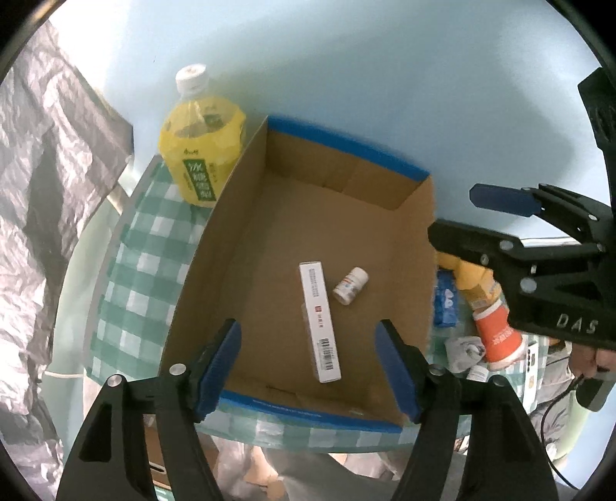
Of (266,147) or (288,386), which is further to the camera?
(266,147)

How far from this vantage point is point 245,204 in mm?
288

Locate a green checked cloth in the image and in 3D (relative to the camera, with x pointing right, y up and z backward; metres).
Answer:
(154, 246), at (-0.211, 0.020, -0.280)

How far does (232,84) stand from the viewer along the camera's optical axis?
207 mm

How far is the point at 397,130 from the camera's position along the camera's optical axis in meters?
0.23

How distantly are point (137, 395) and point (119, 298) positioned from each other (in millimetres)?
273

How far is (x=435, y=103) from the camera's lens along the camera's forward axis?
0.592 ft

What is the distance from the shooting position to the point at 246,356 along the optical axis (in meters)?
0.26

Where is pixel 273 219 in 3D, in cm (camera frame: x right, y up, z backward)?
(-4.5, 5.7, -31.8)

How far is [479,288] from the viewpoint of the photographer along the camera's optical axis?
298 millimetres

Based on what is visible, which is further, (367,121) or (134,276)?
(134,276)

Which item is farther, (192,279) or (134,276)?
(134,276)

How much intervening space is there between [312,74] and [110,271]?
360mm

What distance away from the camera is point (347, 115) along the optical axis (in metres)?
0.23

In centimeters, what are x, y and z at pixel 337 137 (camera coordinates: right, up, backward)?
(3.6, 14.4, -24.9)

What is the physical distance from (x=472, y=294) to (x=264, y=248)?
1.092 ft

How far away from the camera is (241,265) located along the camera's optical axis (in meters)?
0.29

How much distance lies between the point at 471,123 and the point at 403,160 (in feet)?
0.33
